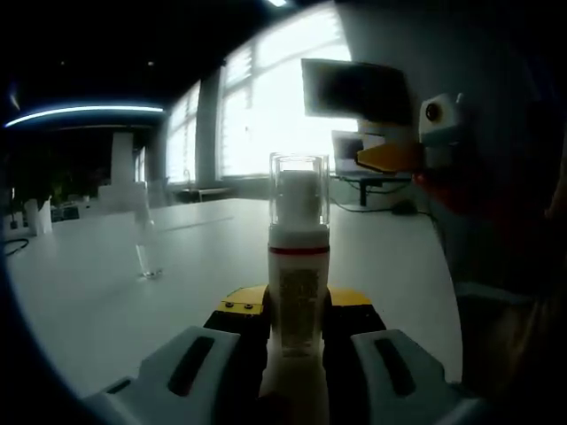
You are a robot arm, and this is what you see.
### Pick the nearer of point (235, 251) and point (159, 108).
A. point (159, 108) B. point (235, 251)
B. point (235, 251)

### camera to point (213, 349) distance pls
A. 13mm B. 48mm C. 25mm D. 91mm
B. 48mm

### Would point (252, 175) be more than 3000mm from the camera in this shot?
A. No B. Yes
A. No

